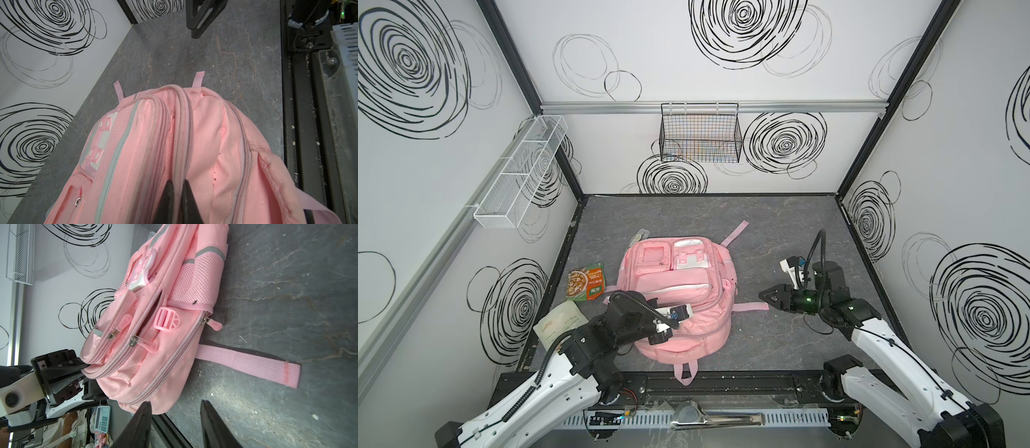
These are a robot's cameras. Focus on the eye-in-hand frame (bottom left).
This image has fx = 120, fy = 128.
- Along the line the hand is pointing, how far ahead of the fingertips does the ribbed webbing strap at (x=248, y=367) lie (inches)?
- ~3.2 inches
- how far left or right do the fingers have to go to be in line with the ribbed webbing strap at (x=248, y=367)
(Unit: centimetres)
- Right 10.9 centimetres
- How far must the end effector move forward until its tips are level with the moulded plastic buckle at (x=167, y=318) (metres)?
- ~0.114 metres
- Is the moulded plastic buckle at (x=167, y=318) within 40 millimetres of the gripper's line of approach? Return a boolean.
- True
